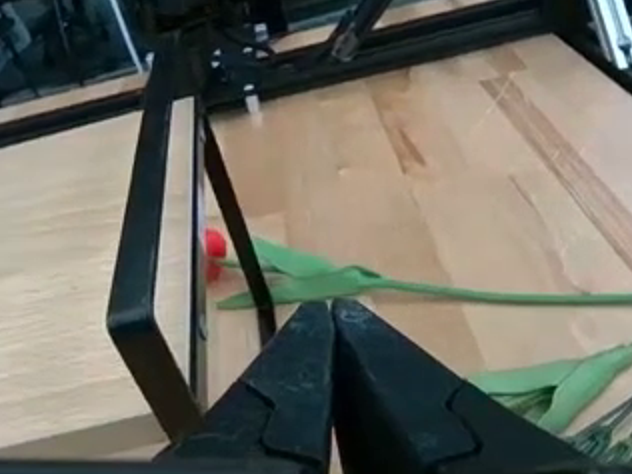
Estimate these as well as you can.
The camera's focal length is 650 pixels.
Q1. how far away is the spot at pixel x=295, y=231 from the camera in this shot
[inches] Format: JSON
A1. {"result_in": 18.5}

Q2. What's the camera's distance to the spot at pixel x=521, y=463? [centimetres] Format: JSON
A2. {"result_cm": 6.0}

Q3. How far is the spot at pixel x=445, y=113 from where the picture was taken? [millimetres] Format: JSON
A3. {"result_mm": 567}

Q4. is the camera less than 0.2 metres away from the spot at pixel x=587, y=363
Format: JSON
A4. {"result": false}

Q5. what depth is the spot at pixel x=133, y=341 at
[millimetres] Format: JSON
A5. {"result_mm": 141}

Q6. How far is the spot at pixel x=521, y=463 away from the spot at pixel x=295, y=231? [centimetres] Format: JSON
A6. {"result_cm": 41.2}

